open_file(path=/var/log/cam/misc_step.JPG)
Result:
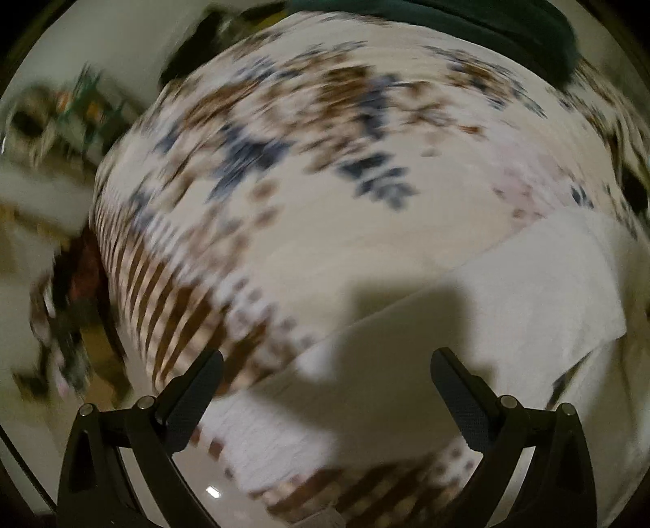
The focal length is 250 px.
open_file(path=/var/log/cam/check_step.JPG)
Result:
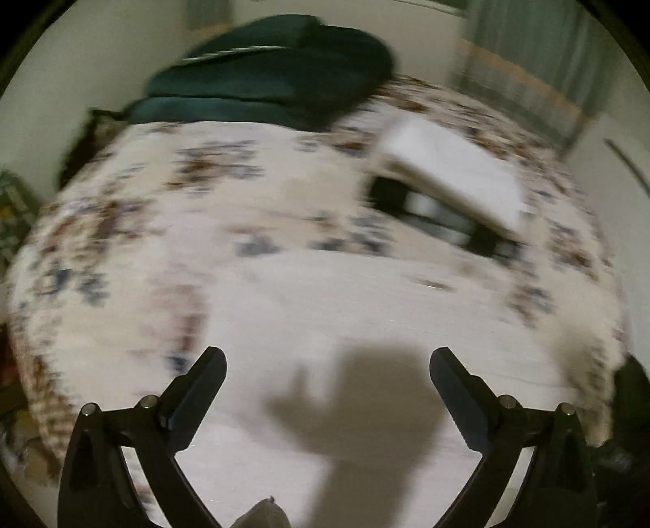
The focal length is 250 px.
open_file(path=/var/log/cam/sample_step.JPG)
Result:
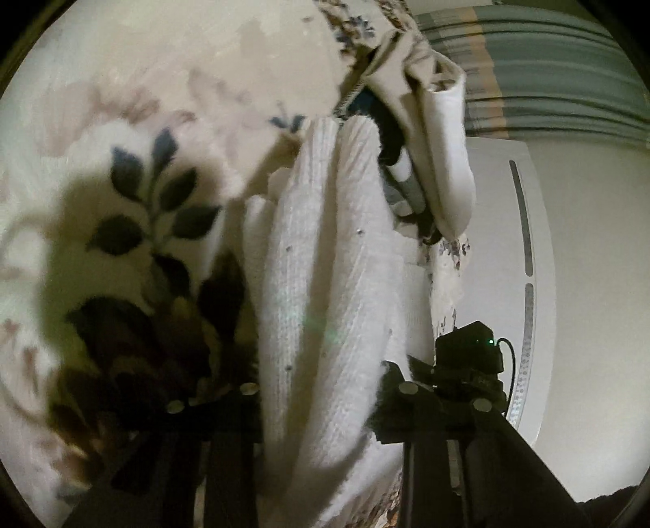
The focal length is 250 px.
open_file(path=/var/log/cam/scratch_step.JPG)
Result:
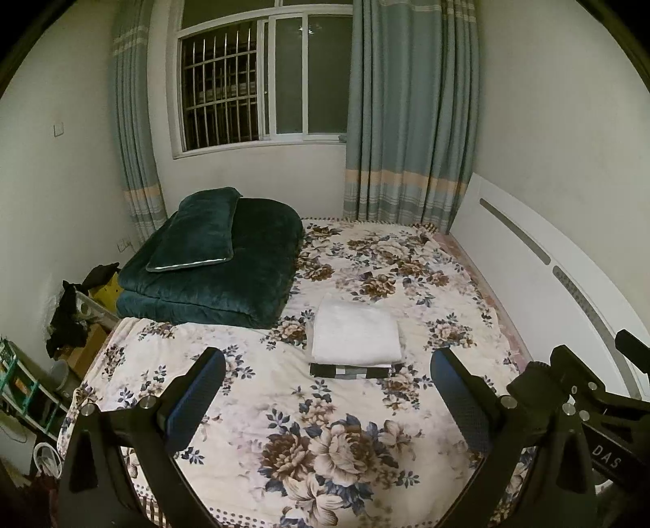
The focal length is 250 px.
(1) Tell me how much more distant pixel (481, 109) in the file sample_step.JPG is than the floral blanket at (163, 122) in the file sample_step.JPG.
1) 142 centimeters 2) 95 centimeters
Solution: 2
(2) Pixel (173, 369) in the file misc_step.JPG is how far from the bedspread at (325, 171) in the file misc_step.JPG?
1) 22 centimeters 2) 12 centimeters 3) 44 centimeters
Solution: 1
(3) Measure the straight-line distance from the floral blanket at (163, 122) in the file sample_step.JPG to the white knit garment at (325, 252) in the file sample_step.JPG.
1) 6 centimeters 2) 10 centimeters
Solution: 2
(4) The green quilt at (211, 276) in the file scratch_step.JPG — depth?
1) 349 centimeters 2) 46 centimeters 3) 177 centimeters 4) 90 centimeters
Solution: 4
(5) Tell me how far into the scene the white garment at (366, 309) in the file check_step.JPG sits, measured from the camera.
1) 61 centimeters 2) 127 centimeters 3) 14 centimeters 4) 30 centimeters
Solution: 4
